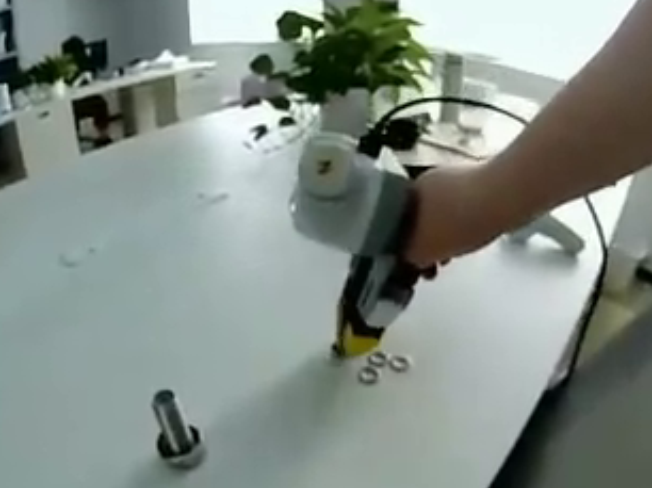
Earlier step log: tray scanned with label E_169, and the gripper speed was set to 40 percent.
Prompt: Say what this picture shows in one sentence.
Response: A person's hand holds a gripper device with a yellow tip over small metal rings on a white table, with an upright metal stud nearby.

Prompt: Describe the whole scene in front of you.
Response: A bare arm reaches in from the right, holding a grey and white device with a black cable and a yellow tip down at a white tabletop. Small metal rings lie by the tip, and a metal stud stands upright closer to the camera. Behind are leafy green plants, another white desk and bright windows.

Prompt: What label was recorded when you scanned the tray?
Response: E_169

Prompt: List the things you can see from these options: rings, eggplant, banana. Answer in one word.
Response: Rings

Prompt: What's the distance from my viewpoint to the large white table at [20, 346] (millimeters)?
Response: Roughly 411 millimeters from the viewpoint.

